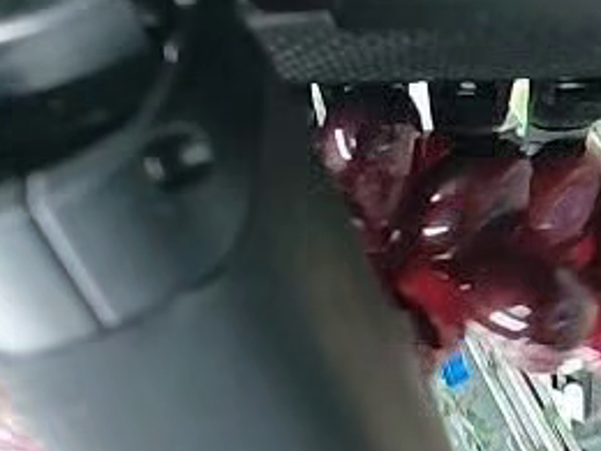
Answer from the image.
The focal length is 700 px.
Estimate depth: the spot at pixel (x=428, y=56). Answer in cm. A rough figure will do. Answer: 8 cm
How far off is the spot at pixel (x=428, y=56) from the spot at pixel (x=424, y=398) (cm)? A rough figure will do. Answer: 4 cm
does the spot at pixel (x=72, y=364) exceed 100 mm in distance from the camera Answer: no
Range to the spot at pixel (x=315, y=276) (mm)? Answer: 61 mm
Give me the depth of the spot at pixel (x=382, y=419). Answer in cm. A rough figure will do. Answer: 7 cm
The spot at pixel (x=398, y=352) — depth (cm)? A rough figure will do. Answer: 7 cm
